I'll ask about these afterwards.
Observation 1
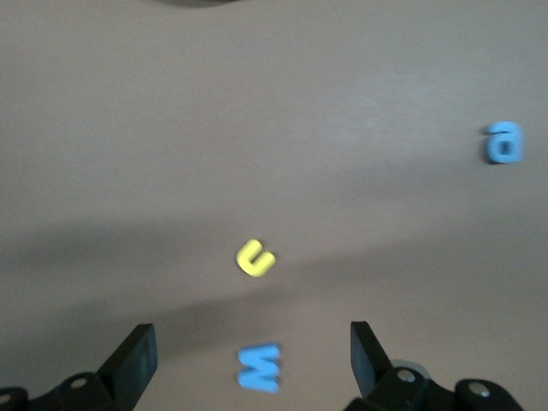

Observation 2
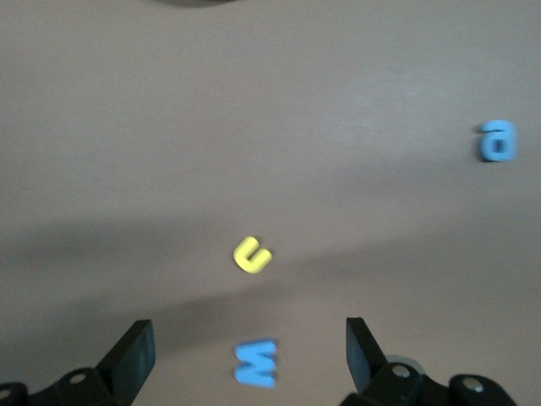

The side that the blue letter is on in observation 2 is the right.
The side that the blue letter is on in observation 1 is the right.
